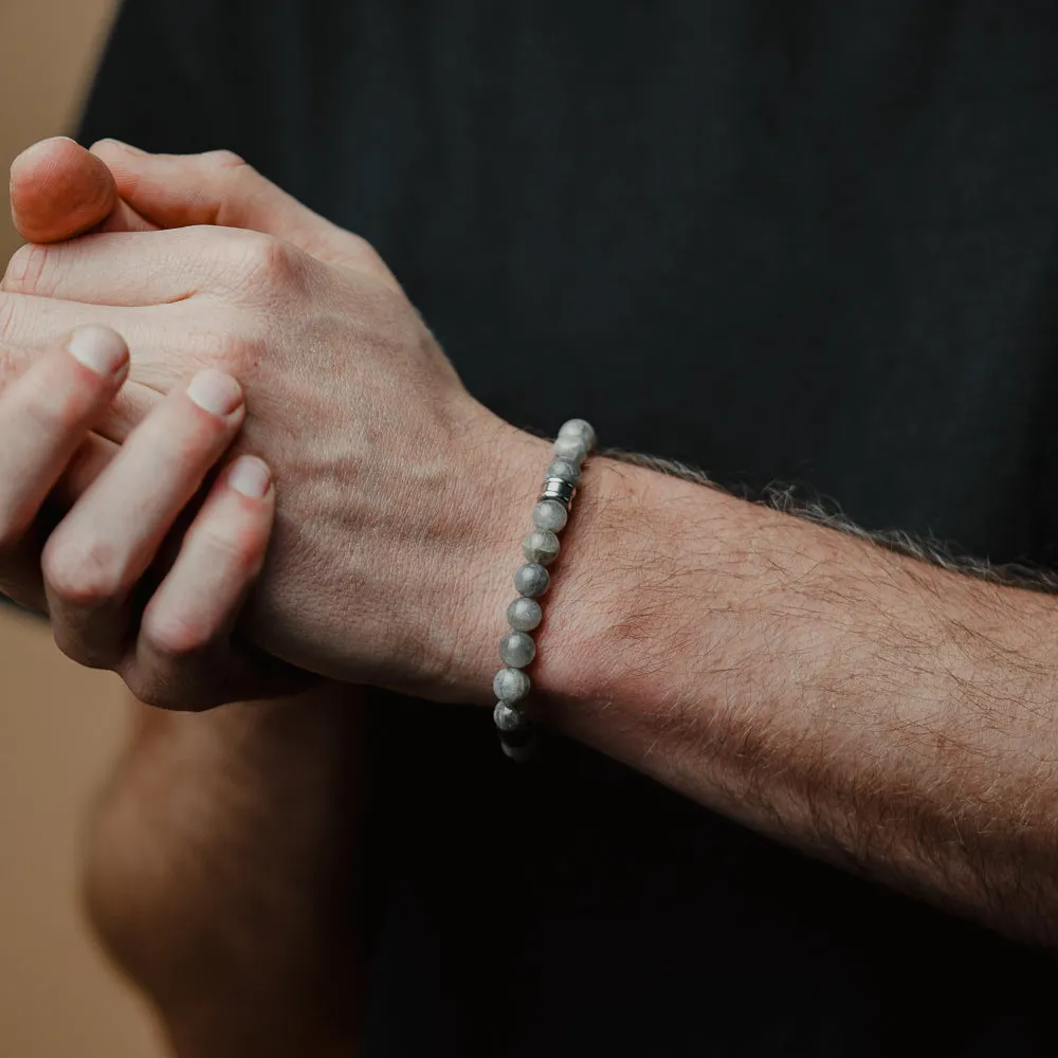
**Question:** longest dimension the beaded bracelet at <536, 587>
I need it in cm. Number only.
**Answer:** 7.2

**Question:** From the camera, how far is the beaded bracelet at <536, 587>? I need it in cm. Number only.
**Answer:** 32.8

